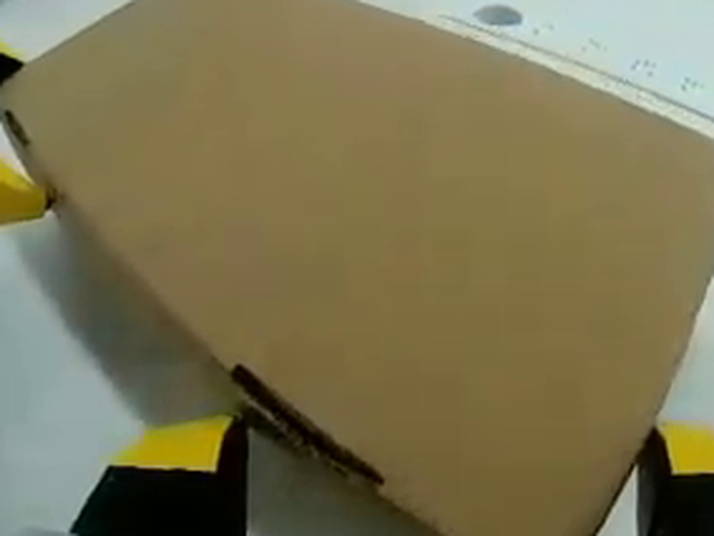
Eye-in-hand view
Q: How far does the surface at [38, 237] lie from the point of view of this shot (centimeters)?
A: It's roughly 27.2 centimeters from the lens.
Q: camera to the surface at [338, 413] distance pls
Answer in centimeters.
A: That's 10.6 centimeters.
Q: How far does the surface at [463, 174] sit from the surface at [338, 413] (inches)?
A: roughly 2.9 inches
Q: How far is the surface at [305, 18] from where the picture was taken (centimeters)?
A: About 20.4 centimeters.
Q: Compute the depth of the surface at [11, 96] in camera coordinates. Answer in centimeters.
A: It's roughly 20.3 centimeters from the lens.
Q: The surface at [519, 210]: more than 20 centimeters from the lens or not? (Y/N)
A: N
